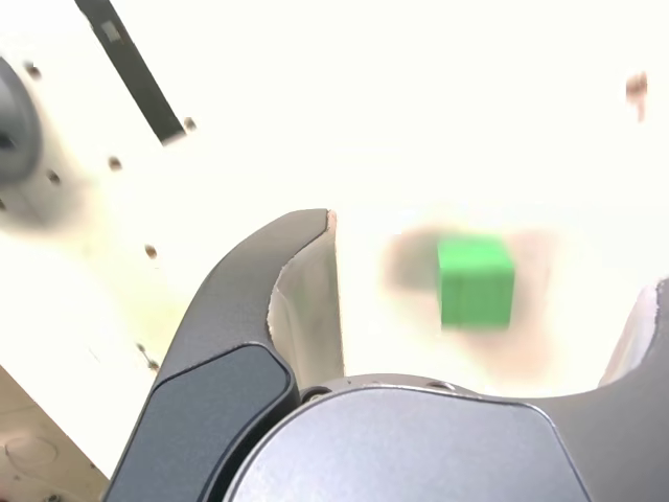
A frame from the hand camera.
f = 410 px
1. Tell me how wide the green cube is. Tell me briefly.
Around 4.4 cm across.
2. Camera-to-strip range? Tell me briefly.
Roughly 24.5 cm.
3. What's the spatial distance between the green cube @ (477, 280) and the strip @ (131, 68)? Tell me briefly.
About 24.2 cm apart.
4. What's the depth of the green cube in this frame? Tell me briefly.
Estimated at 23.5 cm.
